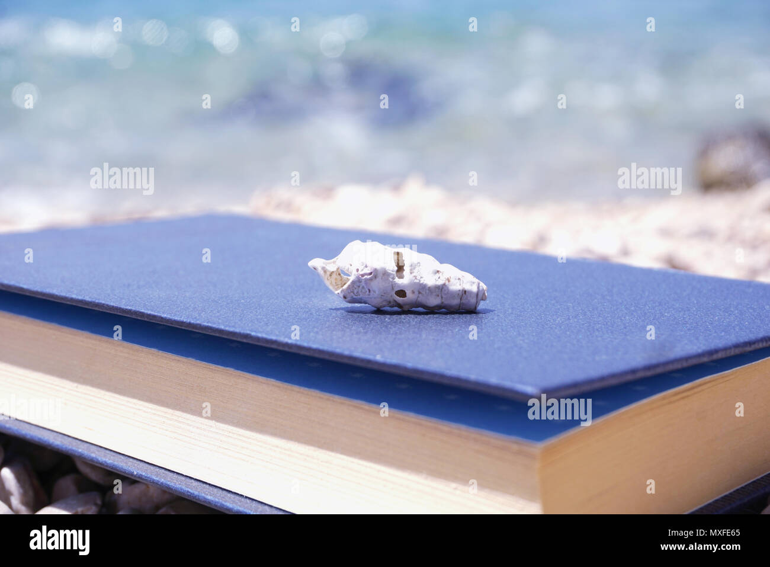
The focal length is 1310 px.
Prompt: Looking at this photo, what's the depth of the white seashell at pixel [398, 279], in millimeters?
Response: 317 mm or so.

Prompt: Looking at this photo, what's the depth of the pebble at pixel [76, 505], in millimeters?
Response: 357 mm or so.

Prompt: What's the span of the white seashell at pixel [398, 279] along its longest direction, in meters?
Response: Somewhere around 0.044 m.

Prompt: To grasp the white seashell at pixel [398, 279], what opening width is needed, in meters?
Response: My estimate is 0.015 m.

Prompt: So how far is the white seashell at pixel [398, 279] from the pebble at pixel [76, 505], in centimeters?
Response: roughly 11.5 cm

